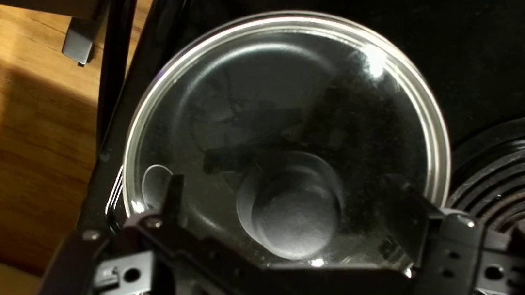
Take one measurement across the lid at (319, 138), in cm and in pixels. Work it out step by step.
Actual size ≈ 18.5 cm
Edge pixels: (128, 136), (447, 141)
Apparent size = √((447 − 128)² + (141 − 136)²) = 319 px
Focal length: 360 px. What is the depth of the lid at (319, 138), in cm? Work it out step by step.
Depth = focal length × actual size / apparent size = 360 × 18.5 / 319 = 20.9 cm
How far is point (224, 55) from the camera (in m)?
0.21
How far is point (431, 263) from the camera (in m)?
0.09
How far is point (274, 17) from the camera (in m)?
0.19
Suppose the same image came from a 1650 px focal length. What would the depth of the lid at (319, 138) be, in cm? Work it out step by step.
Depth = focal length × actual size / apparent size = 1650 × 18.5 / 319 = 95.7 cm
